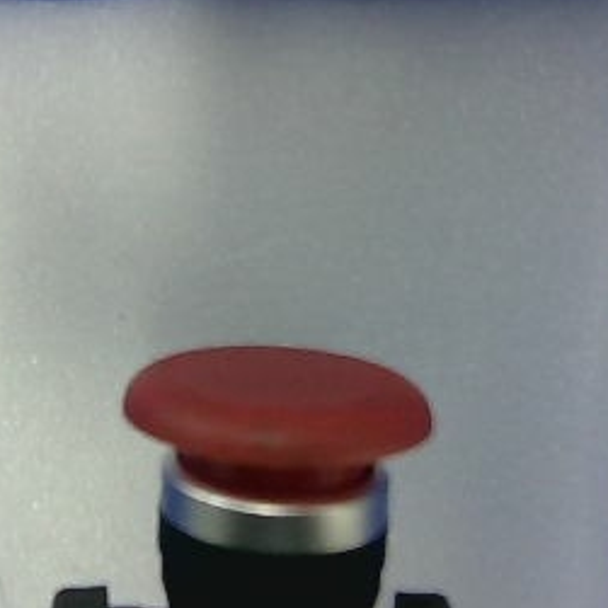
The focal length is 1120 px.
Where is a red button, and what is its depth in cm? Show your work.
Position in the image: (260, 422)
Endpoints: (134, 423), (429, 423)
Apparent size = 429 − 134 = 295 px
Actual size ≈ 3.6 cm
Depth = focal length × actual size / apparent size = 1120 × 3.6 / 295 = 13.7 cm
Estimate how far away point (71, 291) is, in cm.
24.1
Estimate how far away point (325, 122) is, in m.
0.24
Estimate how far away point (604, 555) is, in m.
0.24
